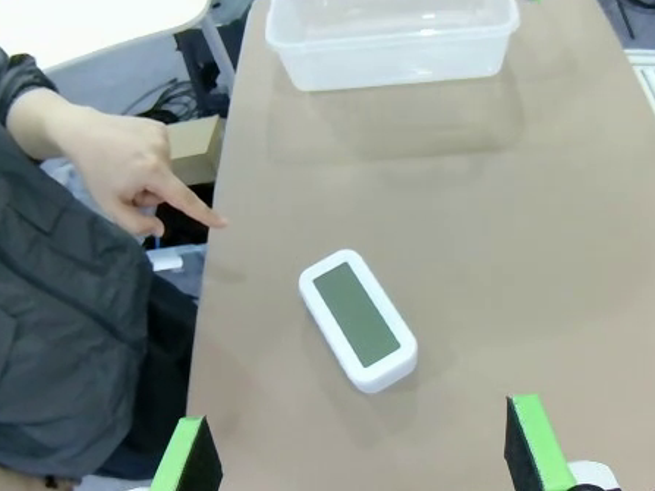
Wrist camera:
**Question:** Estimate the camera's range to the surface at <68, 340>.
a) 54.4 cm
b) 85.1 cm
**Answer:** a

**Question:** Does the surface at <328, 443> or the surface at <365, 227> sit farther from the camera?
a) the surface at <328, 443>
b) the surface at <365, 227>
**Answer:** b

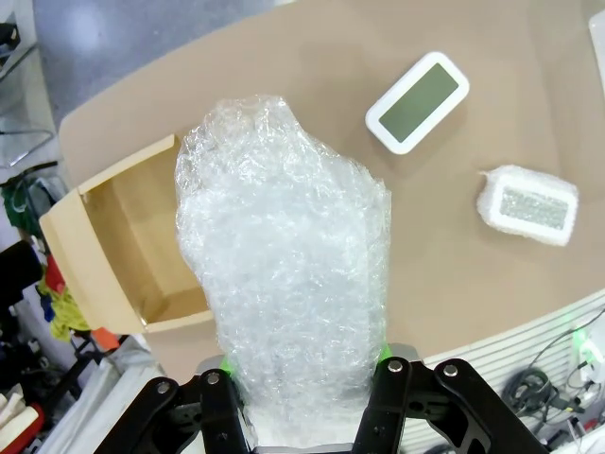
**Question:** Estimate the camera's range to the surface at <423, 102>.
a) 38.3 cm
b) 58.6 cm
**Answer:** a

**Question:** Does the surface at <438, 377> or the surface at <428, 236> sit farther from the camera?
a) the surface at <438, 377>
b) the surface at <428, 236>
**Answer:** b

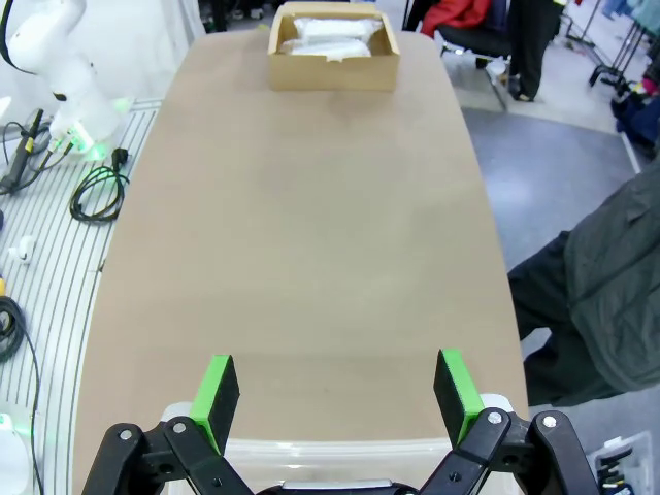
**Question:** Estimate the camera's range to the surface at <509, 391>.
a) 42.5 cm
b) 159.8 cm
c) 102.7 cm
d) 66.0 cm
**Answer:** a

**Question:** Does the surface at <125, 388> or the surface at <431, 261> sit farther from the camera?
a) the surface at <125, 388>
b) the surface at <431, 261>
**Answer:** b

